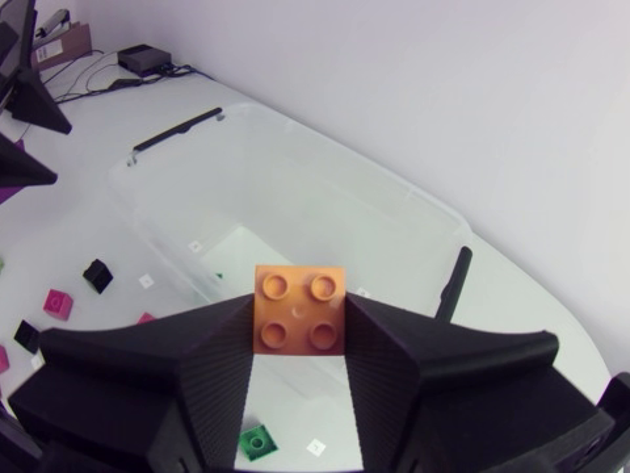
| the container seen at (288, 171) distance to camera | 32.4 cm |
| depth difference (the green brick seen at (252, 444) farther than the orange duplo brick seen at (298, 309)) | 13.1 cm |
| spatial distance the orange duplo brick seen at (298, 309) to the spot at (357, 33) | 53.5 cm |
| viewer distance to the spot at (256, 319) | 9.7 cm |
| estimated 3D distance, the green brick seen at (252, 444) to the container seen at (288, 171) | 28.9 cm |
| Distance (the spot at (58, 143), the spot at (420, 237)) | 73.9 cm |
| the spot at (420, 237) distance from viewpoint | 27.4 cm |
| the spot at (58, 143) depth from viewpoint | 46.7 cm |
